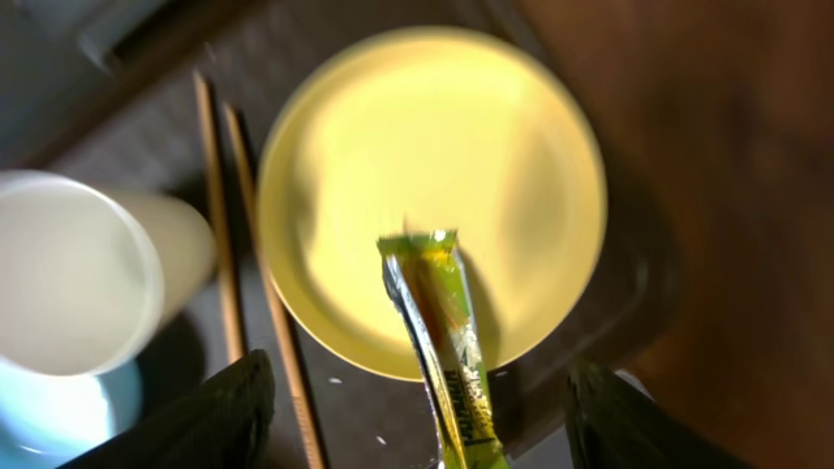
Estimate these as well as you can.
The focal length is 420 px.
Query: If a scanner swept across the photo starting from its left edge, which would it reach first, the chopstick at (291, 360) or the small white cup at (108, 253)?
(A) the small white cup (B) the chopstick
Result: A
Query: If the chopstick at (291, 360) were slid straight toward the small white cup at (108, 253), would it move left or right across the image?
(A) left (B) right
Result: A
